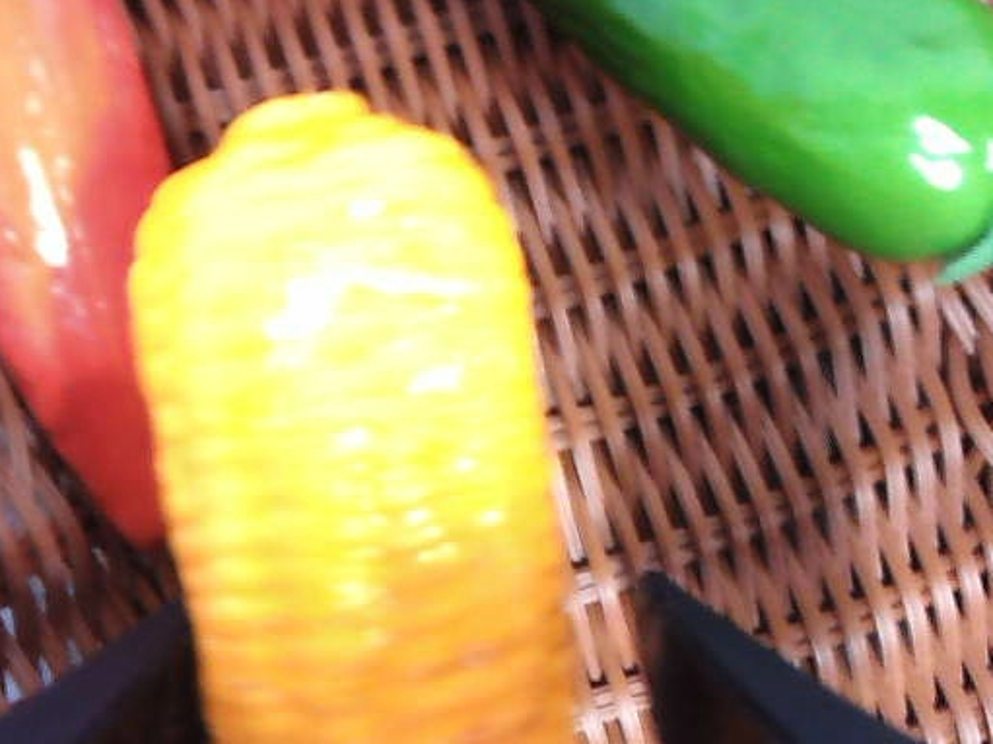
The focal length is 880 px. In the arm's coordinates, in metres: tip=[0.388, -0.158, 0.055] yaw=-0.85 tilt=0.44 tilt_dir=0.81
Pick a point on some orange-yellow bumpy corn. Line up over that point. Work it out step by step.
Orange-yellow bumpy corn: pixel (360, 504)
Spot straight below the gripper: (439, 599)
Gap right in the image ≈ -0.007 m
Gap up in the image ≈ 0.015 m
Image right, in the arm's axes = (cos(yaw), sin(yaw)) = (cos(-0.85), sin(-0.85)) = (0.660, -0.751)
Image up, in the arm's axes = (-sin(yaw), cos(yaw)) = (0.751, 0.660)
Move = gap right × image right + gap up × image up = -0.007 × (0.660, -0.751) + 0.015 × (0.751, 0.660) = (0.007, 0.015) m
New position = tip + move = (0.388, -0.158) + (0.007, 0.015) = (0.395, -0.143) m
Length of the move = √(0.007² + 0.015²) = 0.017 m
Lined up before the move (within 0.02 m)? 0.017 < 0.02, so yes
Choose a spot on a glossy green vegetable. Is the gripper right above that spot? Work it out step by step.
Glossy green vegetable: pixel (787, 76)
Spot straight below the gripper: (439, 599)
Gap right in the image ≈ 0.044 m
Gap up in the image ≈ 0.067 m
Image right, in the arm's axes = (cos(yaw), sin(yaw)) = (cos(-0.85), sin(-0.85)) = (0.660, -0.751)
Image up, in the arm's axes = (-sin(yaw), cos(yaw)) = (0.751, 0.660)
Move = gap right × image right + gap up × image up = 0.044 × (0.660, -0.751) + 0.067 × (0.751, 0.660) = (0.079, 0.011) m
New position = tip + move = (0.388, -0.158) + (0.079, 0.011) = (0.467, -0.147) m
Length of the move = √(0.079² + 0.011²) = 0.080 m
Lined up (within 0.02 m)? 0.080 ≥ 0.02, so no
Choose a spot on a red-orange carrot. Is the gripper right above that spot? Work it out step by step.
Red-orange carrot: pixel (10, 173)
Spot straight below the gripper: (439, 599)
Gap right in the image ≈ -0.052 m
Gap up in the image ≈ 0.056 m
Image right, in the arm's axes = (cos(yaw), sin(yaw)) = (cos(-0.85), sin(-0.85)) = (0.660, -0.751)
Image up, in the arm's axes = (-sin(yaw), cos(yaw)) = (0.751, 0.660)
Move = gap right × image right + gap up × image up = -0.052 × (0.660, -0.751) + 0.056 × (0.751, 0.660) = (0.008, 0.076) m
New position = tip + move = (0.388, -0.158) + (0.008, 0.076) = (0.396, -0.082) m
Length of the move = √(0.008² + 0.076²) = 0.076 m
Lined up (within 0.02 m)? 0.076 ≥ 0.02, so no
